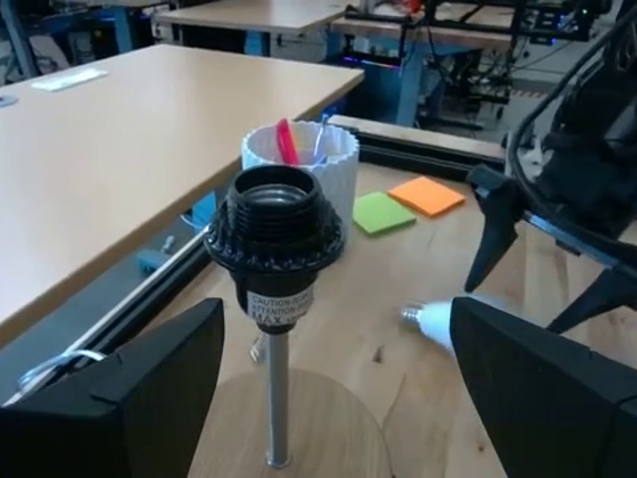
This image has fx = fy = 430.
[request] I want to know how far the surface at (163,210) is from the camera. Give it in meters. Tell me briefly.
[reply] In this image, the depth of the surface at (163,210) is roughly 0.592 meters.
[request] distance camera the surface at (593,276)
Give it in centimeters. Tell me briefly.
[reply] Looking through the camera, the surface at (593,276) is about 47.9 centimeters away.
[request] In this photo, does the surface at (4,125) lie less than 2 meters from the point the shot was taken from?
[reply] Yes
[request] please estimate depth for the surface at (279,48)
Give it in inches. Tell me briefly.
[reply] The surface at (279,48) has a depth from the camera of 90.5 inches.
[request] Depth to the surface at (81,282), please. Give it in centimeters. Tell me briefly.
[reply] Along the camera's viewing axis, the surface at (81,282) is 47.8 centimeters out.
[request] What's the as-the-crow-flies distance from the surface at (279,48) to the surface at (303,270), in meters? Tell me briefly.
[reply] The distance from the surface at (279,48) to the surface at (303,270) is 2.395 meters.
